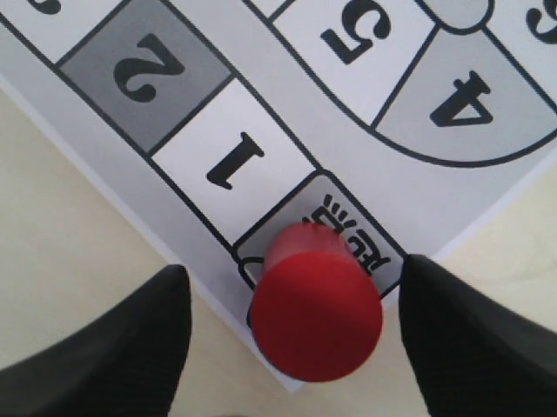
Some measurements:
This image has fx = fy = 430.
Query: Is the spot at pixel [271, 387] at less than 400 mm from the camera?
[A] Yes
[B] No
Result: A
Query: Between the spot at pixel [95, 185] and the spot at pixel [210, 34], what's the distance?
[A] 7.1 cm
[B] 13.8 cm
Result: A
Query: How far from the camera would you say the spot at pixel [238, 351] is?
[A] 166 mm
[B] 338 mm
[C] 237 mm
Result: A
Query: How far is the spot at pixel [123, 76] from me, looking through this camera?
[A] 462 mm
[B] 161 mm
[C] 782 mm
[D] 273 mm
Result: B
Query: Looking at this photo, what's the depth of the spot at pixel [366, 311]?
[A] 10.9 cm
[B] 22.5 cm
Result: A
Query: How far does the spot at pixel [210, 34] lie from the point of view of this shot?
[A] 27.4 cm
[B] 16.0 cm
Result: B
